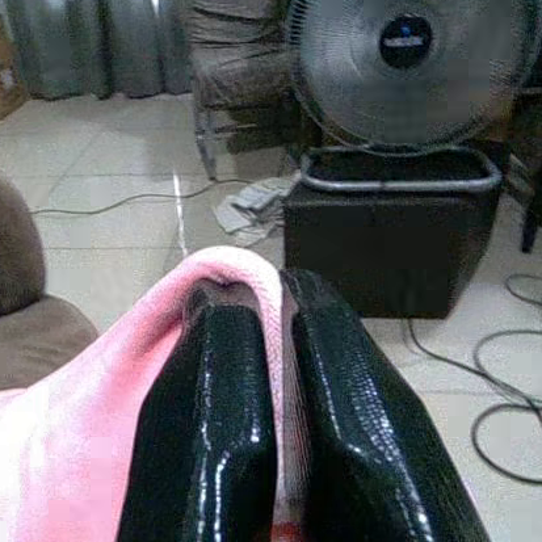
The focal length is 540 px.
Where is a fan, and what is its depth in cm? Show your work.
Location: (416, 28)
Opposite edges: (288, 43), (540, 43)
Apparent size = 540 − 288 = 252 px
Real size ≈ 43.9 cm
Depth = focal length × real size / apparent size = 540 × 43.9 / 252 = 94.1 cm
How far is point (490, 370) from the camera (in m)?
1.050
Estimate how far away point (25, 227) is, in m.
0.756
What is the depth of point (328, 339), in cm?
7.2
